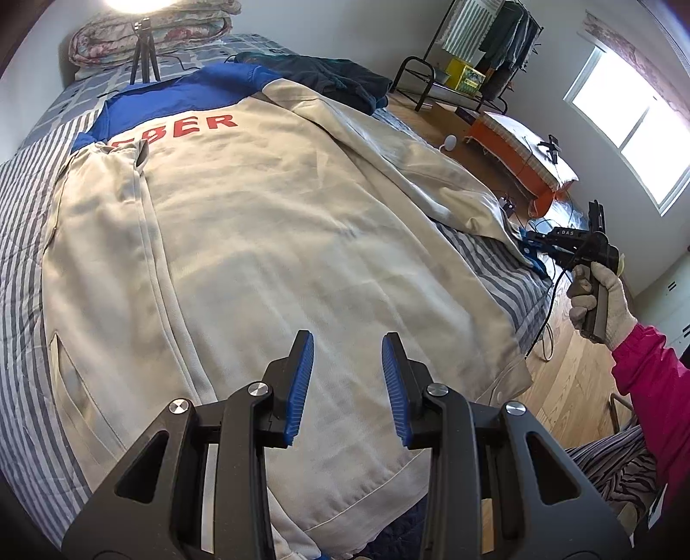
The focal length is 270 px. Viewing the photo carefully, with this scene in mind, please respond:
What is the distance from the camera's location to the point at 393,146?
16.49 inches

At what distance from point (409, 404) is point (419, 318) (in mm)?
173

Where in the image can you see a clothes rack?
(487,51)

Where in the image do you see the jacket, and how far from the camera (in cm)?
(268, 224), 24.1 cm

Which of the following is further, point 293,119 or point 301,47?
point 301,47

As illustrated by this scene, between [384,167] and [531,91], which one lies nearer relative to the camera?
[384,167]

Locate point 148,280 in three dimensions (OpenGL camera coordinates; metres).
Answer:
(-0.160, -0.007, -0.172)

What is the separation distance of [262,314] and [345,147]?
270 millimetres

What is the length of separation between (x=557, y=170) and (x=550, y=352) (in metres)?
1.34

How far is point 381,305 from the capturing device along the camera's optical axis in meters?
0.23

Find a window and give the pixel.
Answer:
(634, 129)

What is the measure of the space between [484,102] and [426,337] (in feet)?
10.21

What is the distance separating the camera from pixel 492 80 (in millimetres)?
1790

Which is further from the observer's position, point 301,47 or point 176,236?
point 301,47

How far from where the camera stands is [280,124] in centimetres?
35.3

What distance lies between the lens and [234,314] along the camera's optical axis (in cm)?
18.9

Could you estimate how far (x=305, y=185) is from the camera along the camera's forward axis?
11.18 inches

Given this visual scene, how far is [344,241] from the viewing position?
25.6 centimetres

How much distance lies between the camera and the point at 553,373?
736 millimetres

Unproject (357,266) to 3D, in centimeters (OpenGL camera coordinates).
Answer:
(1.0, 0.5, -24.4)

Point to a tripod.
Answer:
[144,54]

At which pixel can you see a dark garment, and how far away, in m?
(337,77), 0.434 m

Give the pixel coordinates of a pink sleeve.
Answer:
[650, 370]
